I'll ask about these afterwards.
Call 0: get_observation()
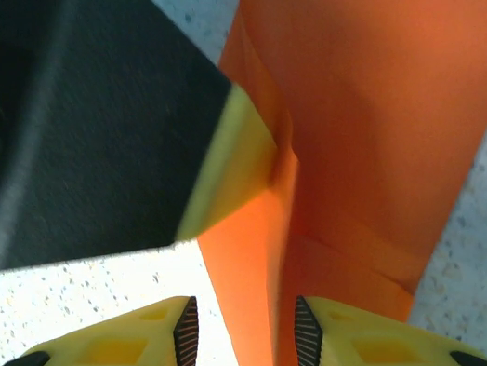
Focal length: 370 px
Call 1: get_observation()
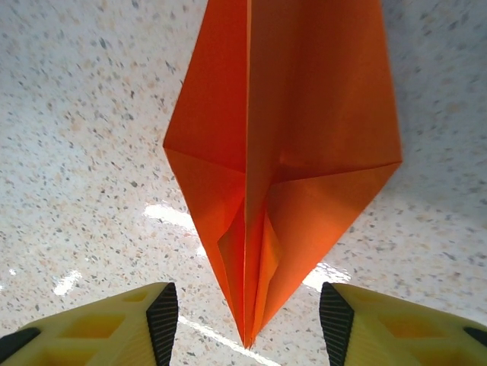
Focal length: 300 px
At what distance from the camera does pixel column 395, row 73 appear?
About 0.118 m
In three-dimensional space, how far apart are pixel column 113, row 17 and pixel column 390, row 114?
About 0.138 m
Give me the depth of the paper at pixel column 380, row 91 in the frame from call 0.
About 0.116 m
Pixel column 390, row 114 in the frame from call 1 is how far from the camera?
About 0.111 m
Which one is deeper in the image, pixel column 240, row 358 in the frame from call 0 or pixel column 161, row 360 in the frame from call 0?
Pixel column 240, row 358 in the frame from call 0
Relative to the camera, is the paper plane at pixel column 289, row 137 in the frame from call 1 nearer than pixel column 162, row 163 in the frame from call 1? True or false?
True
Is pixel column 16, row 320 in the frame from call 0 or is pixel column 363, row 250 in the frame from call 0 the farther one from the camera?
Pixel column 16, row 320 in the frame from call 0
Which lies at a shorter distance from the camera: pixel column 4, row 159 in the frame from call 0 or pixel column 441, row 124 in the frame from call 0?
Pixel column 4, row 159 in the frame from call 0
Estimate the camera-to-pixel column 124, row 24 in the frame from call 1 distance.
About 0.146 m
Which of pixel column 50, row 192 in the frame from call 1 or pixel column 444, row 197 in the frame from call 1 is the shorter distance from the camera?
Pixel column 444, row 197 in the frame from call 1
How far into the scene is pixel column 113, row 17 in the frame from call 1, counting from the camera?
About 0.147 m
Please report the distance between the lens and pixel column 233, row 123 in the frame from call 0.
About 0.073 m
